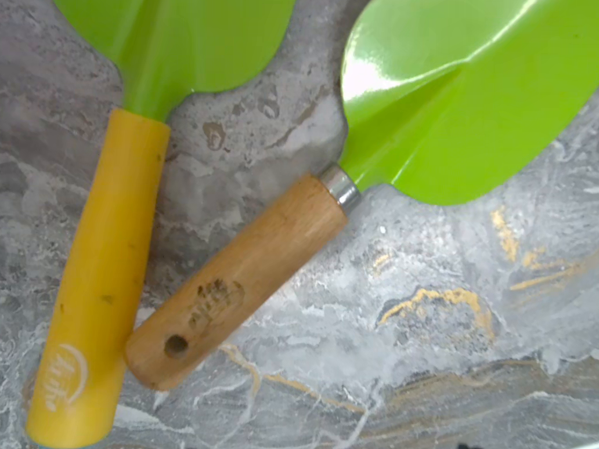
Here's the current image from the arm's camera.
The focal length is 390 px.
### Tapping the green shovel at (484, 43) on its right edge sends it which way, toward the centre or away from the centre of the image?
toward the centre

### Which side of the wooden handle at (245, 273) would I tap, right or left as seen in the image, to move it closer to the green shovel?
left

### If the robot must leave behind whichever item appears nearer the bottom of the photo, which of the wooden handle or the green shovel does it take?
the green shovel

